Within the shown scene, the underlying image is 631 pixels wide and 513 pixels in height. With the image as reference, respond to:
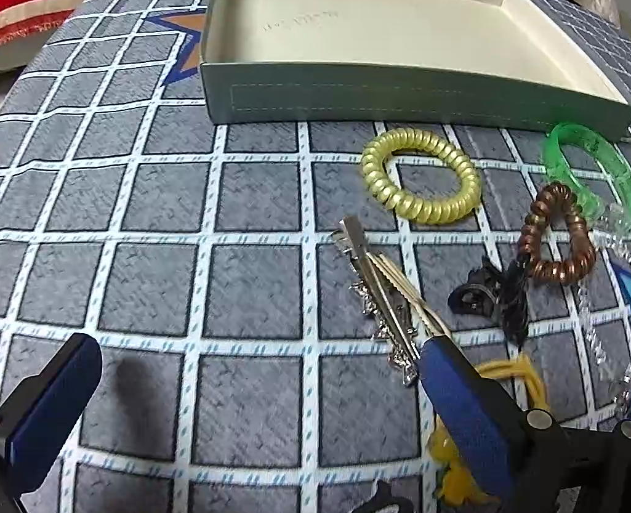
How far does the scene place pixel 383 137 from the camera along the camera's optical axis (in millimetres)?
167

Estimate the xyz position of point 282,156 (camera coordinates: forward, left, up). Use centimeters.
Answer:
(16.6, 1.4, 4.5)

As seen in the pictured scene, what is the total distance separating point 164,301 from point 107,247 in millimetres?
35

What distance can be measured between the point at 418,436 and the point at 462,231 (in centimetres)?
8.5

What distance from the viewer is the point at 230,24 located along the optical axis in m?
0.219

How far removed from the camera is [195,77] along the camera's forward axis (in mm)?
192

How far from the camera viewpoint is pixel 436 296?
139 mm

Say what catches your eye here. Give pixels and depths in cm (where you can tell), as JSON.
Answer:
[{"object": "silver hair clip", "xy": [390, 300], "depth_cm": 13.6}, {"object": "green bangle", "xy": [590, 167]}, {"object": "brown coil tie", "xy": [559, 241]}, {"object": "yellow coil hair tie", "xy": [421, 177]}, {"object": "yellow ring tie", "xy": [513, 380]}, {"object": "empty grey-green tray", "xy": [409, 96], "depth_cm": 16.9}]

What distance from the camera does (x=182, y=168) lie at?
0.516ft

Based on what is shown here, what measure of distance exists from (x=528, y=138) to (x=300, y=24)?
0.545 ft

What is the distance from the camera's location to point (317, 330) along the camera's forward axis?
12.8cm

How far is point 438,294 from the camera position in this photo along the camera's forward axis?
13.9cm

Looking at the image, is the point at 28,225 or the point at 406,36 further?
the point at 406,36

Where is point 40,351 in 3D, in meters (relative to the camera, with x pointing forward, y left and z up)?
(0.110, 0.099, -0.038)

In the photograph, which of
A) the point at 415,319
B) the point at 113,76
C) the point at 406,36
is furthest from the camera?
the point at 406,36

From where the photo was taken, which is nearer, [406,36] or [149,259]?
[149,259]

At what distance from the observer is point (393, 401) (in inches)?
4.66

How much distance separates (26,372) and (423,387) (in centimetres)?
14.2
